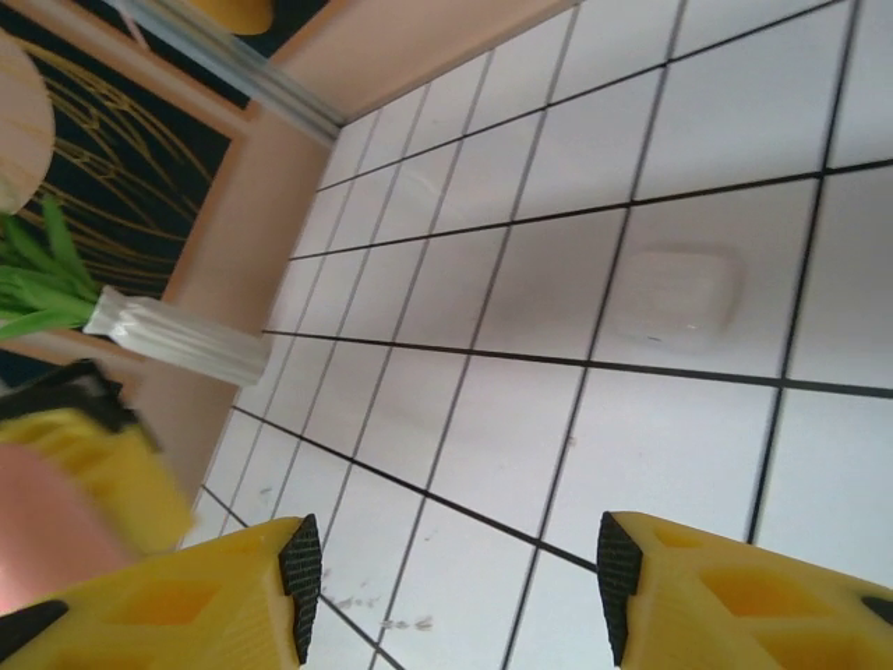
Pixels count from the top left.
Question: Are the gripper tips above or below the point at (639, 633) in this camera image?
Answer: above

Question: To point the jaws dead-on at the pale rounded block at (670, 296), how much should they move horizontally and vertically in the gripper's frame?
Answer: right by 4.1 inches, down by 1.0 inches

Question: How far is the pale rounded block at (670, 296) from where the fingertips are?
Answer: ~8.2 inches

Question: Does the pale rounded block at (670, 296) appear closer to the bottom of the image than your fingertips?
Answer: no

